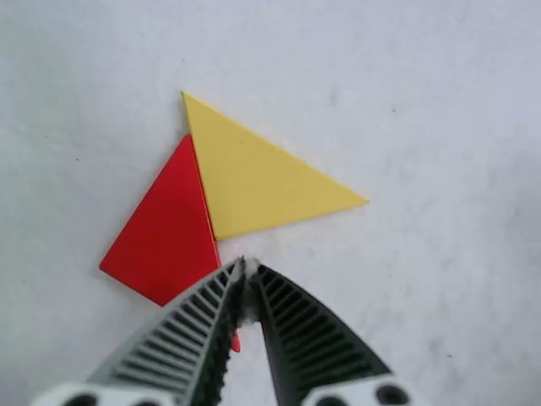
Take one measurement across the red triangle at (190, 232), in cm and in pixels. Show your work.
True size: about 3.7 cm
Opposite edges: (142, 200), (216, 250)
Size in the image = sqrt((216 - 142)^2 + (250 - 200)^2) = 89 px
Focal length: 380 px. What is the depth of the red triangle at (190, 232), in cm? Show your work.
Depth = focal length * true size / size in the image = 380 * 3.7 / 89 = 15.8 cm
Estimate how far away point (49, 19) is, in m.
0.167
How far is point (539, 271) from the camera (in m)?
0.158
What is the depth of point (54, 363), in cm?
15.8
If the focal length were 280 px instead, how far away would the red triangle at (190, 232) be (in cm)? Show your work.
Depth = focal length * true size / size in the image = 280 * 3.7 / 89 = 11.6 cm
